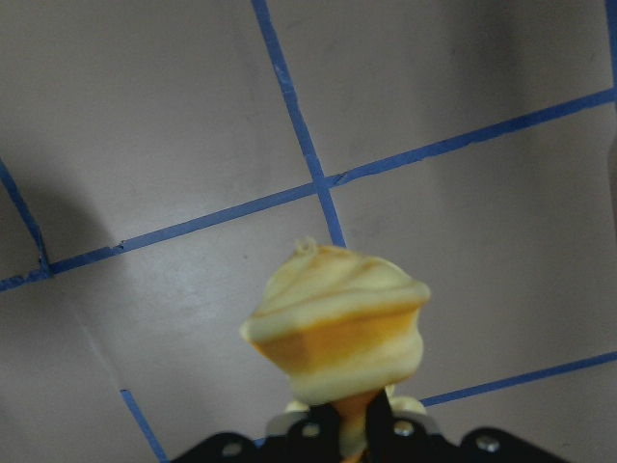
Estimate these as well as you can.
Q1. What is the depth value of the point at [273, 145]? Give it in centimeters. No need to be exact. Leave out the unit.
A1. 35

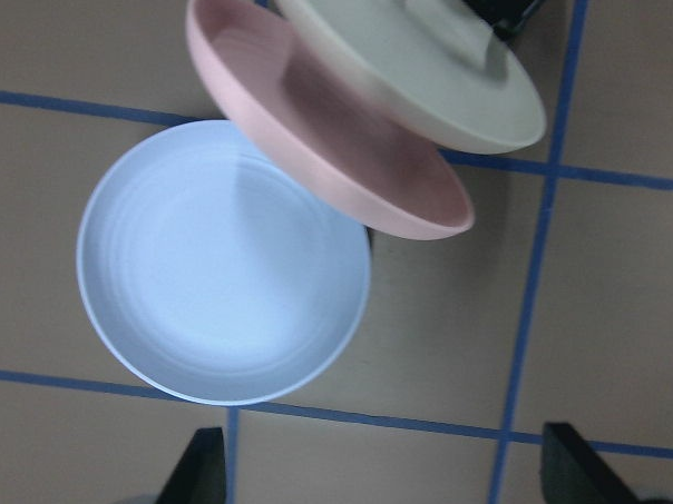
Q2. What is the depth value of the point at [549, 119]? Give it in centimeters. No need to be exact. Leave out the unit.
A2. 41

